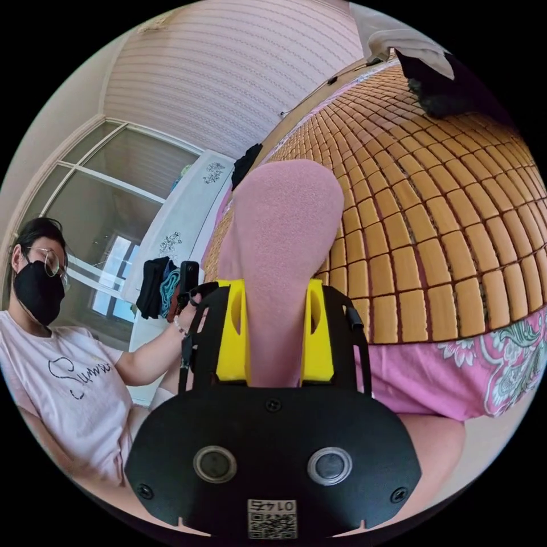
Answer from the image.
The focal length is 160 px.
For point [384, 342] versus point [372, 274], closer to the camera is point [384, 342].
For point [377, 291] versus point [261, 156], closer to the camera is point [377, 291].
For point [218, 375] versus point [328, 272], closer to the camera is point [218, 375].
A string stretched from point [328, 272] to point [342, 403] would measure 6.4 inches.
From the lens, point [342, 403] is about 1.7 inches away.
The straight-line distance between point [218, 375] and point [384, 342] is 5.1 inches.
